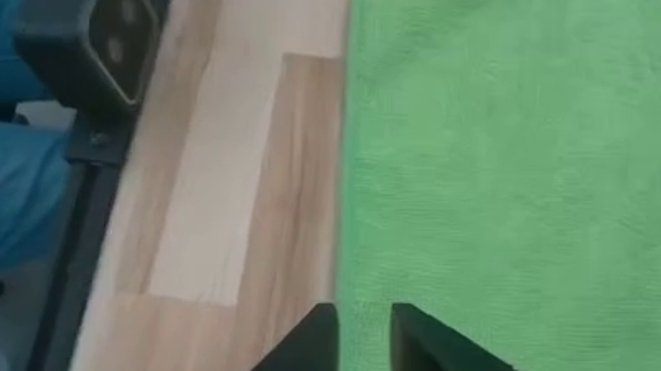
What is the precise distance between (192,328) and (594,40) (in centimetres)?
20.4

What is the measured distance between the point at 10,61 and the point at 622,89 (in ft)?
1.805

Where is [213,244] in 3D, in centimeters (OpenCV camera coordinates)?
(-4.4, 2.2, 19.8)

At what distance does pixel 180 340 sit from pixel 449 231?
0.106 metres

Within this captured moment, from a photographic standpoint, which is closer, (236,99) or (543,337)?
(543,337)

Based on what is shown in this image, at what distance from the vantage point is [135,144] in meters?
0.215

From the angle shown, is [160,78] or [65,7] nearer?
[65,7]

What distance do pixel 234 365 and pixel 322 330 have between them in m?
0.106

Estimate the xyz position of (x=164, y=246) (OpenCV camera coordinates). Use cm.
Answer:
(-6.3, 2.3, 19.8)

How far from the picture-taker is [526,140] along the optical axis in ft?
0.711

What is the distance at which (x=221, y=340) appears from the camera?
0.184 metres

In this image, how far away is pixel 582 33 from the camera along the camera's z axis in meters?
0.238

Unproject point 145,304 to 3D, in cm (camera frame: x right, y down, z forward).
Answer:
(-6.7, 4.3, 18.9)

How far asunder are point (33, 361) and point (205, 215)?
79 millimetres

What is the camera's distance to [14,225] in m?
0.495

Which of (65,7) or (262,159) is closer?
(65,7)

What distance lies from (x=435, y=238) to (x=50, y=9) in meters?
0.153

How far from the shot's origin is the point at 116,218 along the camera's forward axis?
0.202 metres

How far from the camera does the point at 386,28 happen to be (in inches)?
9.38

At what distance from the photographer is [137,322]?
0.186 m

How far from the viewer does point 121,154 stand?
0.689 ft
